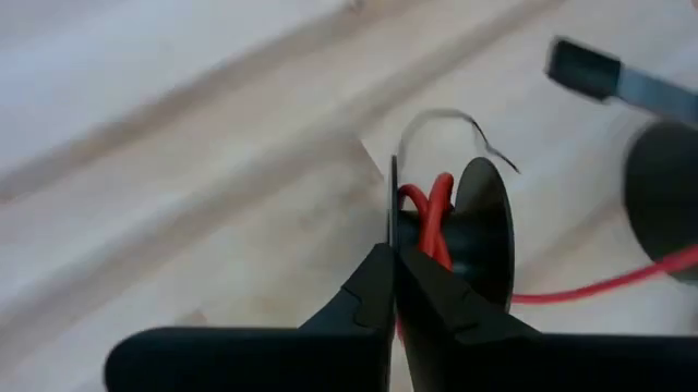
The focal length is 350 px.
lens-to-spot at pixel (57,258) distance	13.8 centimeters
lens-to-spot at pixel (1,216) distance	13.6 centimeters
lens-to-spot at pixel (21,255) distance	13.5 centimeters
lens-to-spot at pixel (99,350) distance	13.7 centimeters
